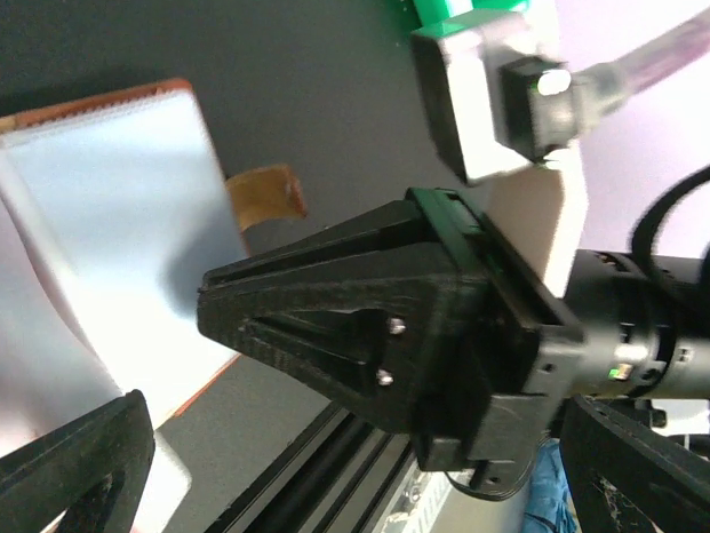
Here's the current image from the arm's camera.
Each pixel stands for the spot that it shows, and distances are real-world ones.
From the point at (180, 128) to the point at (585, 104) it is 115 mm.
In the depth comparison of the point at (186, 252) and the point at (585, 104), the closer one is the point at (585, 104).
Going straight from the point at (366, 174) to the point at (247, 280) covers 159 mm.
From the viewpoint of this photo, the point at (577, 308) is 140 mm away.
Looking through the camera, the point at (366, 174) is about 282 mm away.
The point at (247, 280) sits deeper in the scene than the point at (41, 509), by 77 mm.
